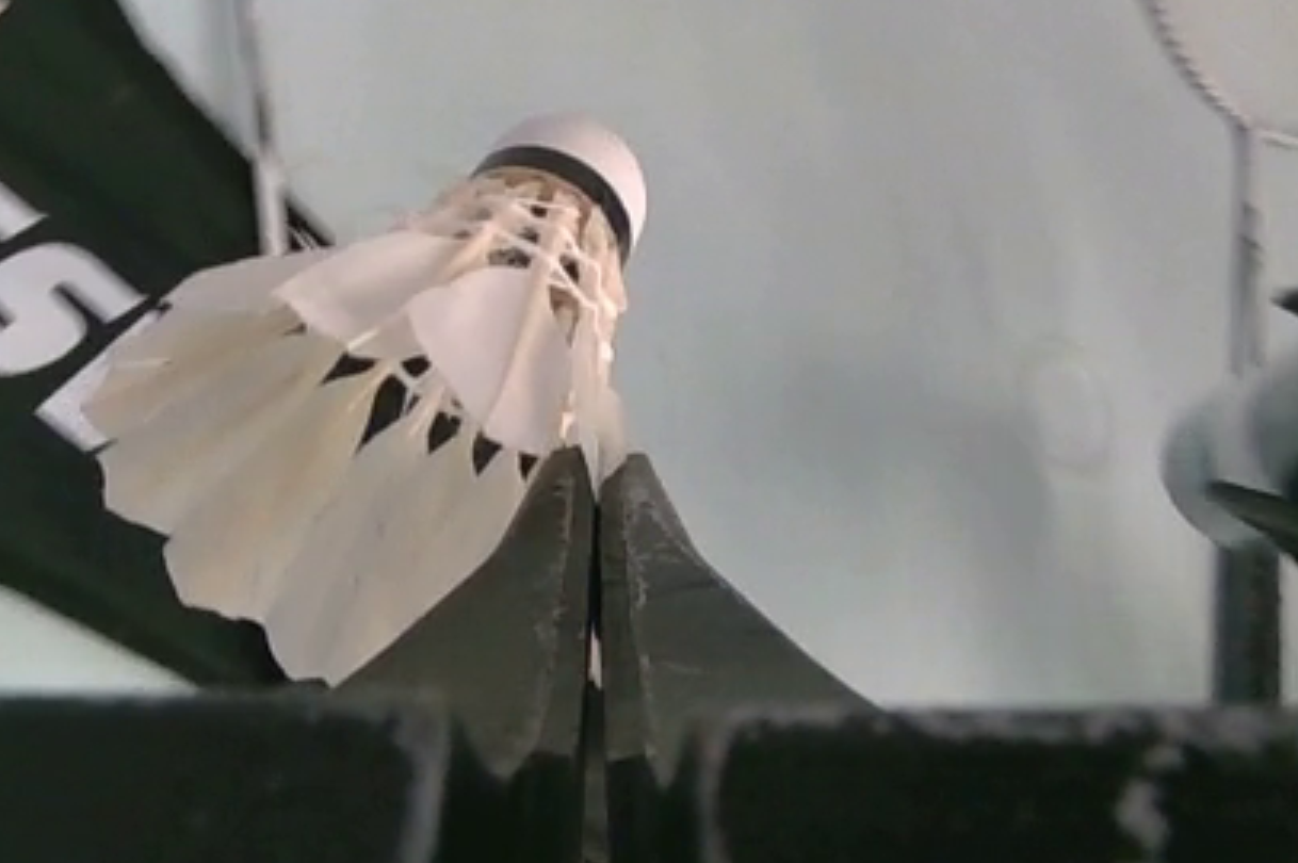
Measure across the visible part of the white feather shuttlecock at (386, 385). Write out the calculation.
True span ≈ 8.9 cm
Opposite edges: (167, 555), (645, 185)
Span in pixels = sqrt((645 - 167)^2 + (555 - 185)^2) = 604 px
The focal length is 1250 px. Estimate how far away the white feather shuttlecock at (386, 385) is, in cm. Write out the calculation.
Distance from the camera = focal length * true span / span in pixels = 1250 * 8.9 / 604 = 18.4 cm
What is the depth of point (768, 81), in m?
0.587
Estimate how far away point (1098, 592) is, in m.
0.594
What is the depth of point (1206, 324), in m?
0.686
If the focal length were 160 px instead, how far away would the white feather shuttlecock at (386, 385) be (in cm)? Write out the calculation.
Distance from the camera = focal length * true span / span in pixels = 160 * 8.9 / 604 = 2.4 cm
